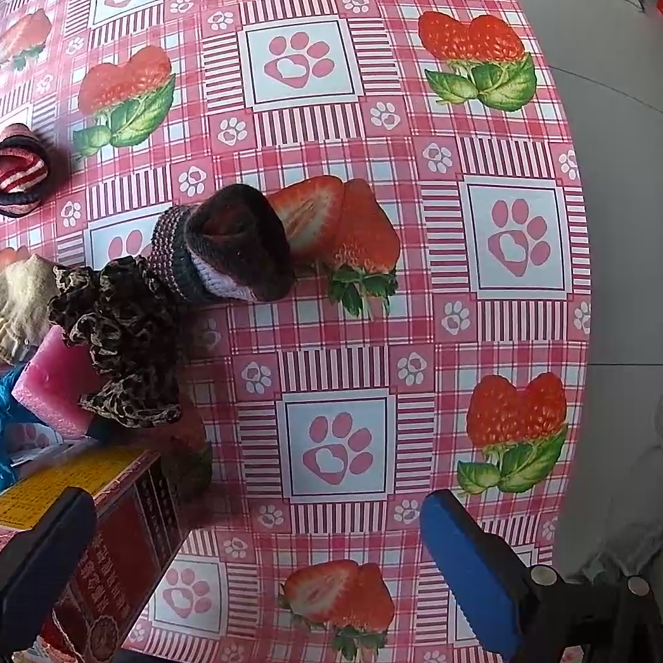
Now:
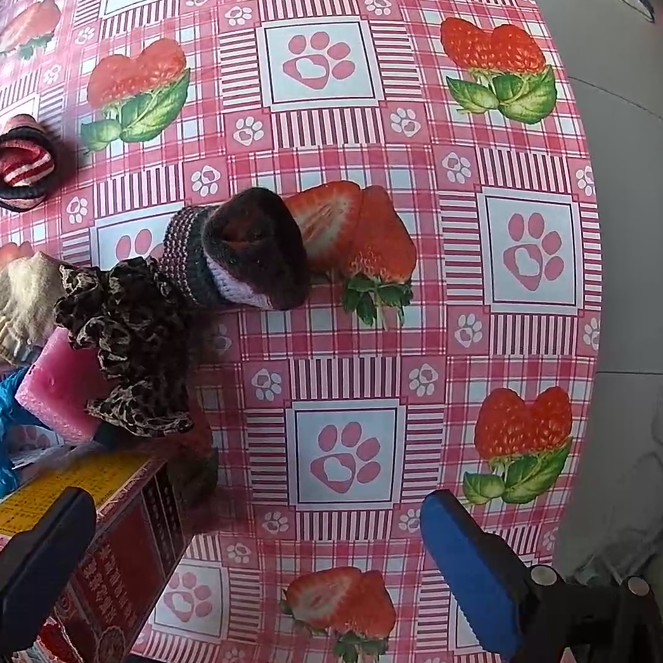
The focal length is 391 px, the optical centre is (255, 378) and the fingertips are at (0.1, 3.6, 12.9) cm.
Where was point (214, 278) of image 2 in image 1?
[199, 273]
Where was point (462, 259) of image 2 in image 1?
[446, 247]
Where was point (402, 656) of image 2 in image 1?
[401, 649]
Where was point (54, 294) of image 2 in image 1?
[49, 294]
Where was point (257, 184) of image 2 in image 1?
[241, 181]
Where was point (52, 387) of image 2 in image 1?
[47, 383]
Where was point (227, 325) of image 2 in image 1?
[216, 320]
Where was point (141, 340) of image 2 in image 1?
[131, 336]
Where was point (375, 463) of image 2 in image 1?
[367, 454]
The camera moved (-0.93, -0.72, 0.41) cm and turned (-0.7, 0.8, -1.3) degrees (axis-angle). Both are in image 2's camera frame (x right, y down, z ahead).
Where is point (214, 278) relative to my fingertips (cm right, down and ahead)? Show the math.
Match in image 1: (199, 273)
Lens distortion: small
With the camera's turn undone = (199, 273) rotated by (0.7, -0.8, 1.3) degrees = (196, 266)
Disparity in x = 196 - 214 = -18 px
Pixels from centre = 196 - 255 = -59 px
Depth = (focal length * move right - pixels from centre * move ahead) / disparity = (391 * (-0.93) - (-59) * 0.41) / (-18) = (-363.63 - (-24.19)) / (-18) = -339.44 / (-18) = 18.9 cm
Right of the camera ~ -2.1 cm
Down from the camera ~ -5.0 cm
Offset = (right, down, depth) - fingertips = (-2.1, -5.0, 18.9) - (0.1, 3.6, 12.9) = (-2.2, -8.6, 6.0) cm
Would the fingertips close on that exact spot? no
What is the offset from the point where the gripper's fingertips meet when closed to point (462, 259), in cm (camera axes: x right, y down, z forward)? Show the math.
Match in image 1: (446, 247)
Lens distortion: too large to triangulate
Estimated depth ~ 19.5 cm
Right of the camera ~ 11.9 cm
Down from the camera ~ -6.8 cm
Offset = (right, down, depth) - fingertips = (11.9, -6.8, 19.5) - (0.1, 3.6, 12.9) = (11.8, -10.4, 6.6) cm
Would the fingertips close on that exact spot? no
